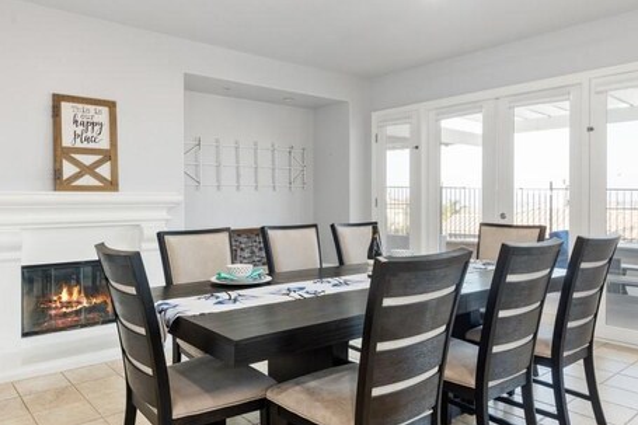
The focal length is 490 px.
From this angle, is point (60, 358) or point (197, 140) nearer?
point (60, 358)

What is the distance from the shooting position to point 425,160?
5.52 metres

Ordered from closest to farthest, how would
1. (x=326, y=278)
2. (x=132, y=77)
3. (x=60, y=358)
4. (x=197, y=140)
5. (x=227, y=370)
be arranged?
1. (x=227, y=370)
2. (x=326, y=278)
3. (x=60, y=358)
4. (x=132, y=77)
5. (x=197, y=140)

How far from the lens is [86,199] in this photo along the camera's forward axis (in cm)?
366

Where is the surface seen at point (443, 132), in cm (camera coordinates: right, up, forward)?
(134, 87, 540)

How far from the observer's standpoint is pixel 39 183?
3591 mm

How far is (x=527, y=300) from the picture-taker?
83.4 inches

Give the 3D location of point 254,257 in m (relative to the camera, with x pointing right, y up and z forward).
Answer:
(-0.75, -0.52, 5.61)

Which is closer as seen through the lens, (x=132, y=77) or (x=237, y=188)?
(x=132, y=77)

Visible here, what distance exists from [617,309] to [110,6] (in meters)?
4.77

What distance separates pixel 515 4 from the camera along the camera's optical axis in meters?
3.85

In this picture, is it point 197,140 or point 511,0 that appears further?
point 197,140

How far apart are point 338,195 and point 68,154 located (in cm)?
325

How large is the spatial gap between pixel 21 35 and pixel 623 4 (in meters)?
4.59

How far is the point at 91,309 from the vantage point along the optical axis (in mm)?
3954

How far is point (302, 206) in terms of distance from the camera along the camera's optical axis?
248 inches

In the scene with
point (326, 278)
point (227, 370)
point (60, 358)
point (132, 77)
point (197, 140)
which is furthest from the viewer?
point (197, 140)

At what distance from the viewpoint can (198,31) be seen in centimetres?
423

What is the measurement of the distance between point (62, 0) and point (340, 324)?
3.28m

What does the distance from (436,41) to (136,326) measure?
3973 millimetres

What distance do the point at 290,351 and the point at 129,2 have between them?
3.08m

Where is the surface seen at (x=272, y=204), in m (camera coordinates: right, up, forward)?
(-0.58, 0.10, 5.96)

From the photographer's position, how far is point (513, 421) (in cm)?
273
